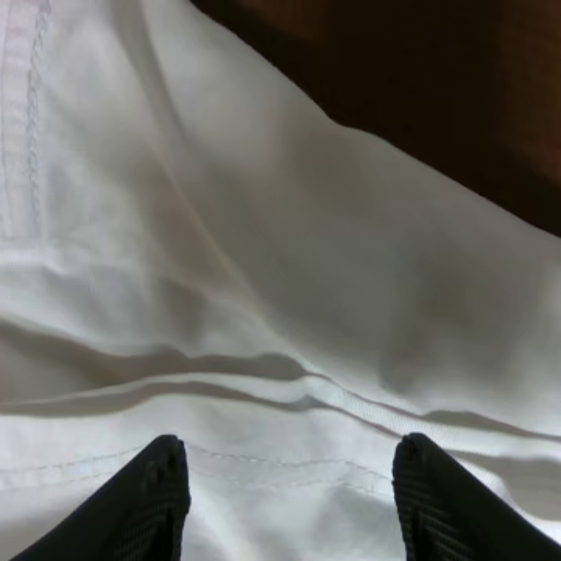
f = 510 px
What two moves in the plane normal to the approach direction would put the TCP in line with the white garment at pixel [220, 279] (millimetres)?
Move 17 mm left and 18 mm up.
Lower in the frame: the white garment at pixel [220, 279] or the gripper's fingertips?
The gripper's fingertips are lower in the frame.
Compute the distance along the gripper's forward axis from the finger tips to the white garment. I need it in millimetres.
Approx. 41 mm.
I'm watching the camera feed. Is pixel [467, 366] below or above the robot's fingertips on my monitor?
Pixel [467, 366] appears above the robot's fingertips in the image.
